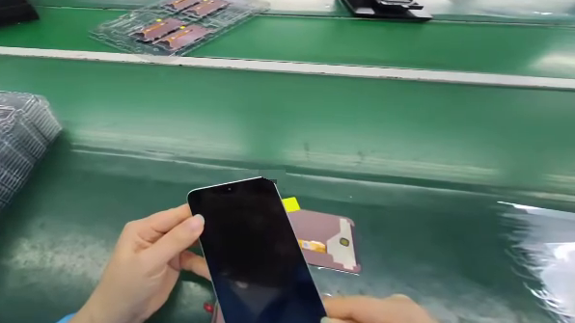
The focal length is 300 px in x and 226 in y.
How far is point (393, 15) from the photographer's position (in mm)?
868

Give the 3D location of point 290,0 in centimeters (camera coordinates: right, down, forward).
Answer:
(3.6, -65.9, 87.2)

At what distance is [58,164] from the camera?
0.403m

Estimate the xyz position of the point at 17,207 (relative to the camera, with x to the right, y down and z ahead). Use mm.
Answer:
(-352, 94, 363)

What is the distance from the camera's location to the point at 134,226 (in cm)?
26.8

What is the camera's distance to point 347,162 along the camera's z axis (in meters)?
0.527

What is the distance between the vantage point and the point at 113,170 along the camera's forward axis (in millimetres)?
418

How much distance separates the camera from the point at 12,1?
52.4 centimetres

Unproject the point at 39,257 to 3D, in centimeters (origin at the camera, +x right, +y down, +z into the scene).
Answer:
(-28.4, 15.5, 34.5)

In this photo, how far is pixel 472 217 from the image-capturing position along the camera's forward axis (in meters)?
0.514

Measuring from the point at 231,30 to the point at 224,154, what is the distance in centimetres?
47.9

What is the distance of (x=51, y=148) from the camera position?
415mm

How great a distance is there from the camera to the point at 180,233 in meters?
0.262
